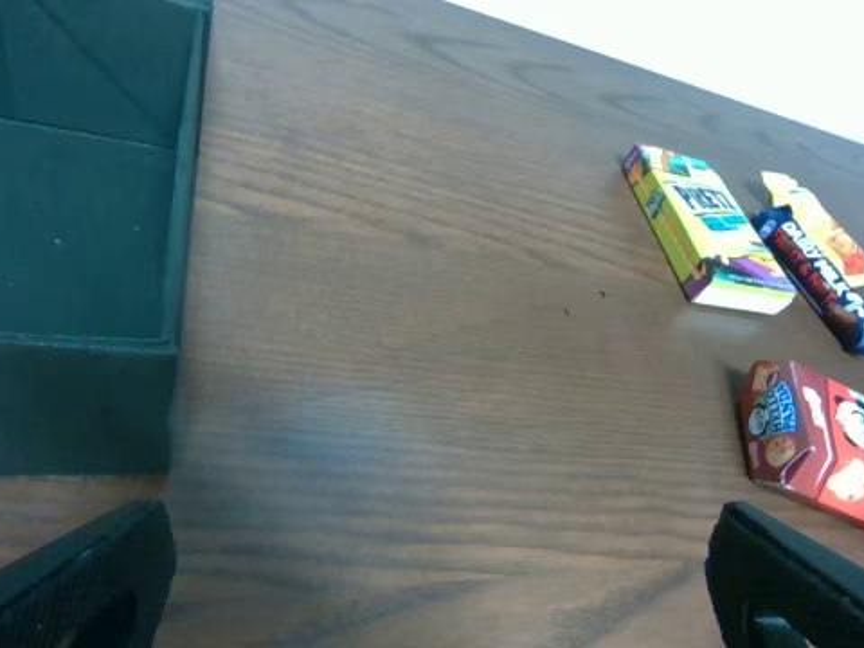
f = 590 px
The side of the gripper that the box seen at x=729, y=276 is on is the right.
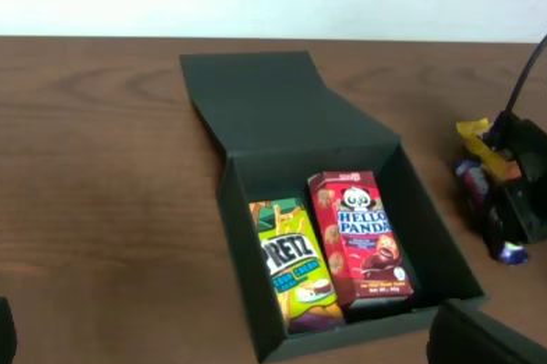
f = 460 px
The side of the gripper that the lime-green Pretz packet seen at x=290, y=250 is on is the right.
